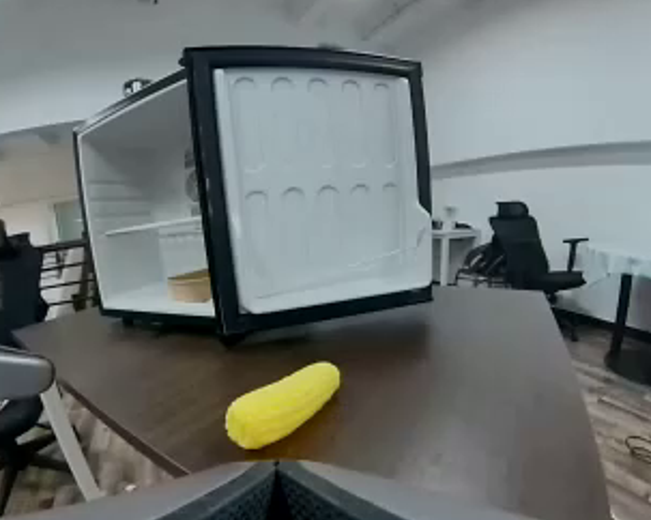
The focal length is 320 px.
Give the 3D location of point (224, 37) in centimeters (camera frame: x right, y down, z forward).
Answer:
(-97.1, -232.8, 294.3)

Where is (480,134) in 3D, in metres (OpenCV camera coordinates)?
(1.519, -1.233, 3.017)

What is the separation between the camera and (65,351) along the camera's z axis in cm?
52.6

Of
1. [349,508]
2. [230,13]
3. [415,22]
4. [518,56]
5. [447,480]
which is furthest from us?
[415,22]

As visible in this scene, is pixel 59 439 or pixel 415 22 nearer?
pixel 59 439

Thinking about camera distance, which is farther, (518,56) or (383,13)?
(383,13)

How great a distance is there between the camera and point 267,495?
0.09 metres

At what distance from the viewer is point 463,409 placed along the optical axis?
323mm

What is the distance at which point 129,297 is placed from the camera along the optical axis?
712mm

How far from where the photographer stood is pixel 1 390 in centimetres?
12.2

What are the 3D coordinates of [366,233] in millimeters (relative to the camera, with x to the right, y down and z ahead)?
(74, -48, 586)

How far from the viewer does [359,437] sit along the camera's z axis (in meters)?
0.29

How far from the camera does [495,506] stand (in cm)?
19.1

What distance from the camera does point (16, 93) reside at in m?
1.98

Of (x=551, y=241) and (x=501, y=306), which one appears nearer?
(x=501, y=306)

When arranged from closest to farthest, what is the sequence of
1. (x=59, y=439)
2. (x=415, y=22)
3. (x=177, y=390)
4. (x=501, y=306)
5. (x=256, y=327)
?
(x=177, y=390)
(x=256, y=327)
(x=501, y=306)
(x=59, y=439)
(x=415, y=22)

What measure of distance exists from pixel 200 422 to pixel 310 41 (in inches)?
163.73

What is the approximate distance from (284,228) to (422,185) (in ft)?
0.89

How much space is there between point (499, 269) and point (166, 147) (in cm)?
285.6

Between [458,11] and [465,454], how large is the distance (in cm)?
404.7

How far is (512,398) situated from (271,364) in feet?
1.06

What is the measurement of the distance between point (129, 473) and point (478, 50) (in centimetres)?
423.7

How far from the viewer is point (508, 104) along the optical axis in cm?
276.4
